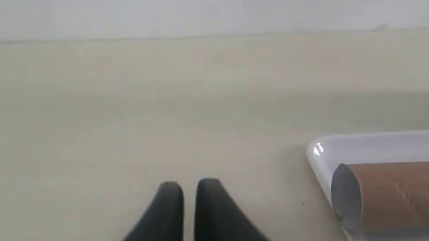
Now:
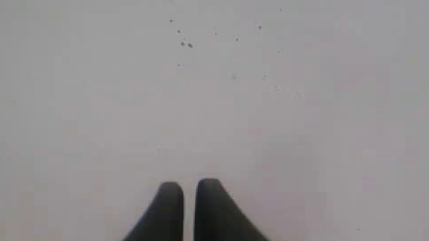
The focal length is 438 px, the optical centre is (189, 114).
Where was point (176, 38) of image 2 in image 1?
out of view
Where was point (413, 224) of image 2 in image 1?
out of view
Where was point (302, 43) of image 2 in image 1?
out of view
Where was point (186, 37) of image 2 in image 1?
out of view
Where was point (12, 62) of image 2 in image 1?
out of view
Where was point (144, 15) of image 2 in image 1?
out of view
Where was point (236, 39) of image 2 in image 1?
out of view
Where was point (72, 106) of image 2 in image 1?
out of view
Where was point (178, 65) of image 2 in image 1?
out of view
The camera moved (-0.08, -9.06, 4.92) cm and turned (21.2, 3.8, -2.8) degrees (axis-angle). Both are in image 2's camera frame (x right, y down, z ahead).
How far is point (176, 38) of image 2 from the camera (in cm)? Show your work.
Match in image 1: out of view, so can't triangulate
Depth ≈ 53.2 cm
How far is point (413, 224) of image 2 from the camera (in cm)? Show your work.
Match in image 1: out of view, so can't triangulate
Depth ≈ 62.8 cm
